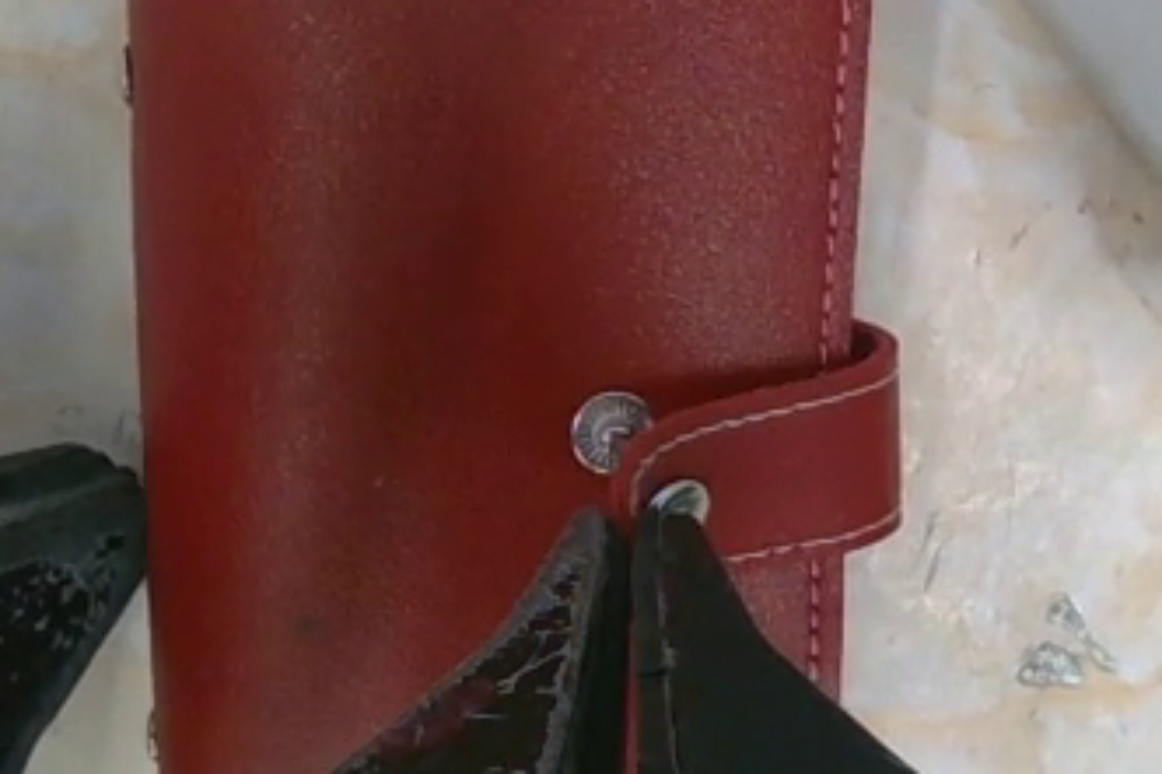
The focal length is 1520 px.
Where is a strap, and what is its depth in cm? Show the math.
Location: (785, 450)
Edge pixels: (740, 396), (814, 551)
Apparent span = sqrt((814 - 740)**2 + (551 - 396)**2) = 172 px
Physical span ~ 1.9 cm
Distance from the camera = focal length * physical span / apparent span = 1520 * 1.9 / 172 = 16.8 cm
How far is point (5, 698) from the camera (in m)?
0.155
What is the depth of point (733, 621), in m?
0.111
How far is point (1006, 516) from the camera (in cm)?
18.4
